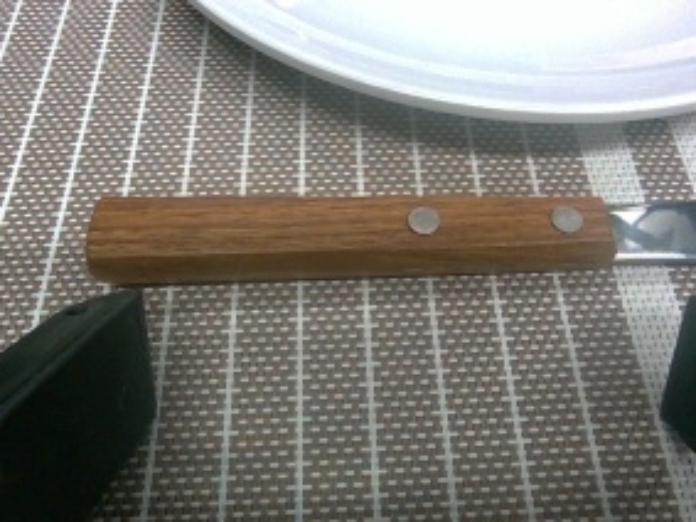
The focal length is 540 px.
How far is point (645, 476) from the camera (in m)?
0.090
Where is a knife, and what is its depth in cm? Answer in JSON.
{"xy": [355, 235], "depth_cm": 9.7}
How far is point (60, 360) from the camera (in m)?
0.064
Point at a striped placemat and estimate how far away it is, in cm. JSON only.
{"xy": [355, 432], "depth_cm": 9.3}
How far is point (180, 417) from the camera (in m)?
0.094
